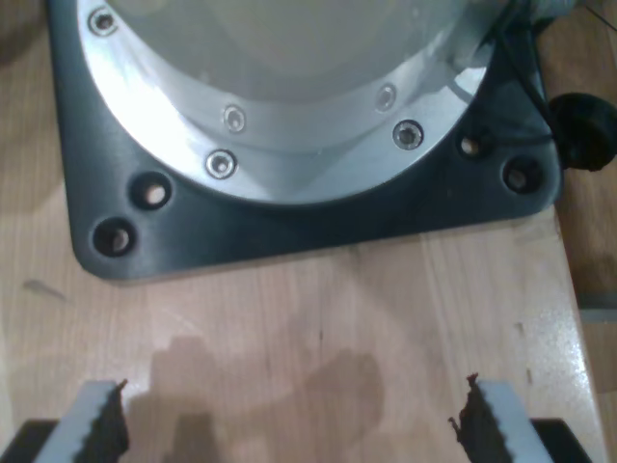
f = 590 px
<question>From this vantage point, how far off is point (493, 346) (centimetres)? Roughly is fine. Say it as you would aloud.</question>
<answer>Eighteen centimetres.</answer>
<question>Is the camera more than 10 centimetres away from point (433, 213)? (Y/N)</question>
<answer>Y.</answer>
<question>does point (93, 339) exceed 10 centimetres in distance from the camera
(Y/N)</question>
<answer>Y.</answer>
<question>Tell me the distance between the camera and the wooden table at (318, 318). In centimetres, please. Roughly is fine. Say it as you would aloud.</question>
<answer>Eighteen centimetres.</answer>
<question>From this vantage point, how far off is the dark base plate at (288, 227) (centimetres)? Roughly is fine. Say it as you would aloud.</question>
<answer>Seventeen centimetres.</answer>
